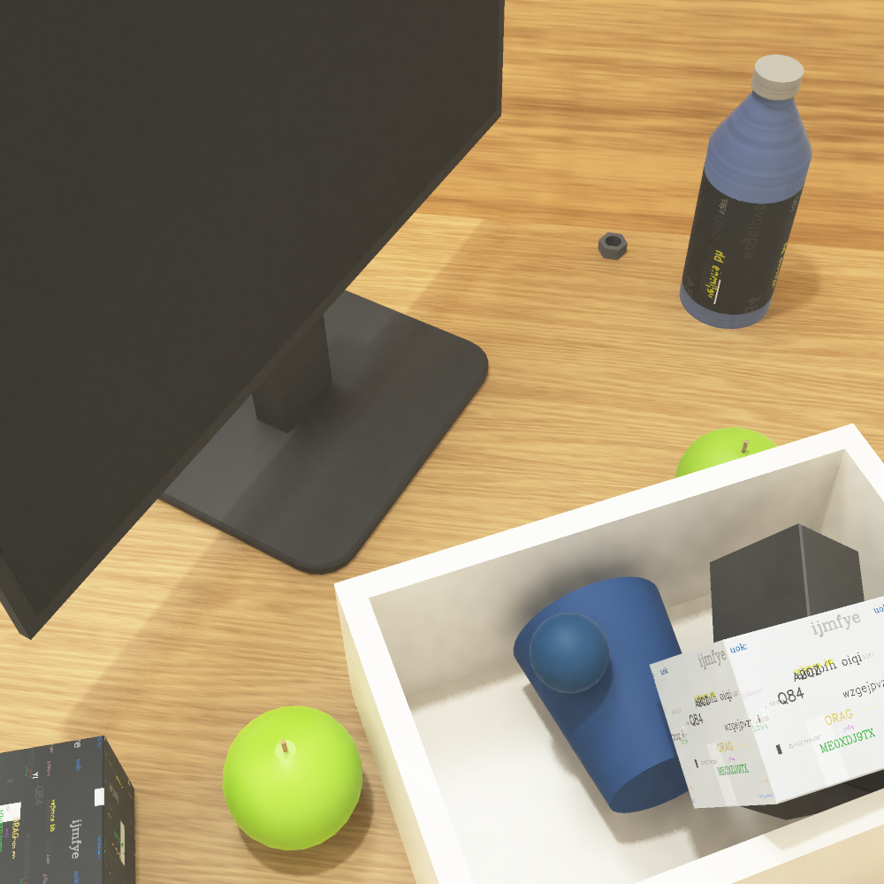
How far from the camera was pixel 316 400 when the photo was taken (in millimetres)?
811

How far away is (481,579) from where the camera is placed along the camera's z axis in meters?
0.61

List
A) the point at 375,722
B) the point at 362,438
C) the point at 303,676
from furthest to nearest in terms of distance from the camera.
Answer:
the point at 362,438 > the point at 303,676 > the point at 375,722

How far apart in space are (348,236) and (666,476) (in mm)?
261

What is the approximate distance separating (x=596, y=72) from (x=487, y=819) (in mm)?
599

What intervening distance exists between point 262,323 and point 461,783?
0.28 m

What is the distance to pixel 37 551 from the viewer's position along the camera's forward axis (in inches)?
22.79

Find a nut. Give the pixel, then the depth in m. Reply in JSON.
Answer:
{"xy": [613, 241], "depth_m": 0.916}

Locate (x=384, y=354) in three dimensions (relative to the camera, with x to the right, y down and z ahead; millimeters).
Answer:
(-41, -62, 836)

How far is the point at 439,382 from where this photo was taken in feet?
2.69

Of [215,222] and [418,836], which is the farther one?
[215,222]

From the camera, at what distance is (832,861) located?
52.9cm

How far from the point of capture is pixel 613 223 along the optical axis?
3.479 feet

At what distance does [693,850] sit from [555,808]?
7.5 cm

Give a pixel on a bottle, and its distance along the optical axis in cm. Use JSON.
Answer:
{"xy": [748, 201], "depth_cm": 76.9}

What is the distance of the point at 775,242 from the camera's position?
2.629 feet

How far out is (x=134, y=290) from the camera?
1.855 ft

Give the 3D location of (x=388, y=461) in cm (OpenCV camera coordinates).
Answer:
(-3.5, 1.3, 77.6)
